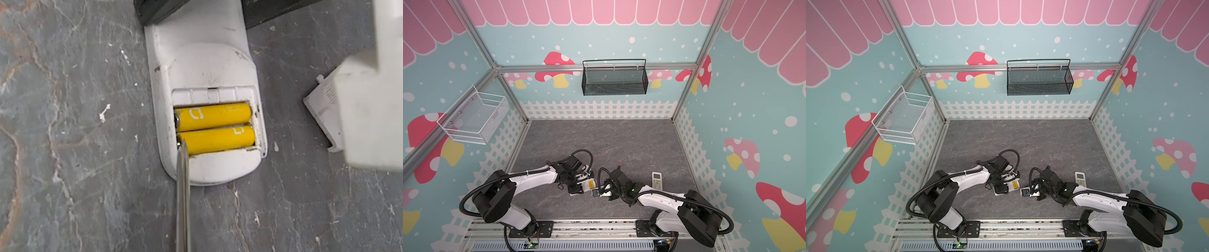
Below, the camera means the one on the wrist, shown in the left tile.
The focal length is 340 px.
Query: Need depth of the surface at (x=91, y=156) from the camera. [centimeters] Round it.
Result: The surface at (x=91, y=156) sits about 15 cm away.
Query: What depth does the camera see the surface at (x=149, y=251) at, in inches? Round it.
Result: Around 6 in.
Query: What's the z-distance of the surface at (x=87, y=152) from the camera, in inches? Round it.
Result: Maybe 6 in.
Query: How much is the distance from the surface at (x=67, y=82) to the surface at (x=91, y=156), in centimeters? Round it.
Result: Estimated: 3 cm.
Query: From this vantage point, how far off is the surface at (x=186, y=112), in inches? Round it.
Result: 6 in, roughly.
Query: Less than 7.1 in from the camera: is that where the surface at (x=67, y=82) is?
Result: Yep.
